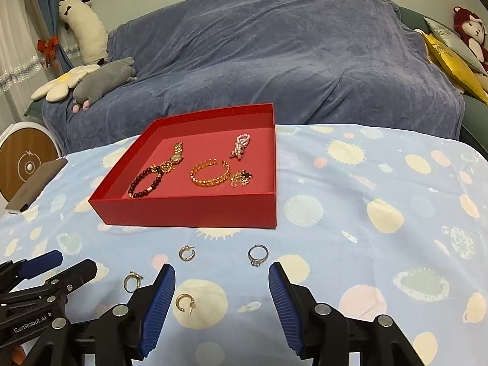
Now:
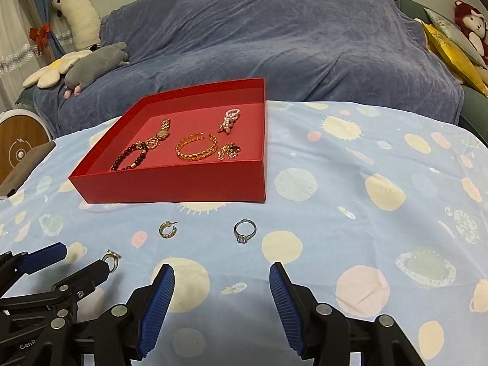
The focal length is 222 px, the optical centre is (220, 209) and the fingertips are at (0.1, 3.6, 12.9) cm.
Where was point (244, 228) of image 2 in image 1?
[257, 253]
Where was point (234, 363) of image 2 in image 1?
out of view
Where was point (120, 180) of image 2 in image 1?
[138, 205]
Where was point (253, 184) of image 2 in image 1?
[265, 211]
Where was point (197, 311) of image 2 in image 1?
[217, 327]
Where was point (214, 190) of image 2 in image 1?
[229, 217]
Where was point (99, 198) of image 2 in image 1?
[118, 220]
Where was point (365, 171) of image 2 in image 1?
[367, 196]
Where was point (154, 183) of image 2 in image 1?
[172, 209]
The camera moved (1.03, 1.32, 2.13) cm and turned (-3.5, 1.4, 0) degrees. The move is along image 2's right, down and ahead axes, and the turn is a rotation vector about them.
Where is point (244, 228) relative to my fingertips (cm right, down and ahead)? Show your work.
In image 1: (257, 253)
Lens distortion: small
Corrected for the turn = (257, 253) rotated by (3.5, -1.4, 0) degrees = (251, 239)
Disparity in y = 239 - 228 = 11 px
Pixels from centre = 239 - 209 = 30 px
Depth = (focal length * move down - pixels from centre * move ahead) / disparity = (222 * 1.32 - 30 * 2.13) / 11 = (293.04 - 63.9) / 11 = 229.14 / 11 = 20.8 cm
Right of the camera = (x - centre x) * depth / focal length = (244 - 220) * 20.8 / 222 = 2.2 cm
Down from the camera = (y - centre y) * depth / focal length = (228 - 209) * 20.8 / 222 = 1.8 cm
From the fingertips = (right, down, depth) - fingertips = (2.2, 1.8, 20.8) - (0.1, 3.6, 12.9) = (2.1, -1.8, 7.9) cm
Is that point where the fingertips would close? no
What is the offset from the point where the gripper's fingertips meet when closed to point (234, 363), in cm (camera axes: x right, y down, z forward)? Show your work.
In image 1: out of view, so can't triangulate
Depth ≈ 12.6 cm
Right of the camera ≈ 0.9 cm
Down from the camera ≈ 10.6 cm
From the fingertips = (right, down, depth) - fingertips = (0.9, 10.6, 12.6) - (0.1, 3.6, 12.9) = (0.8, 7.0, -0.3) cm
Is that point where the fingertips would close? no
